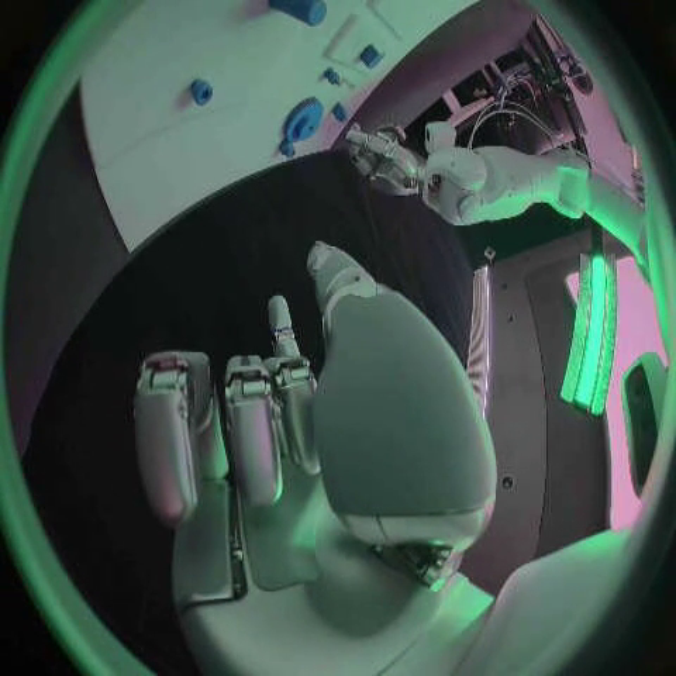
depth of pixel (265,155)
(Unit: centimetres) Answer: 21 centimetres from the camera.
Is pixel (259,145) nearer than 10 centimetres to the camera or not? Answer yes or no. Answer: No
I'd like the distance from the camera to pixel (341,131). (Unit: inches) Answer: Roughly 12 inches from the viewpoint.
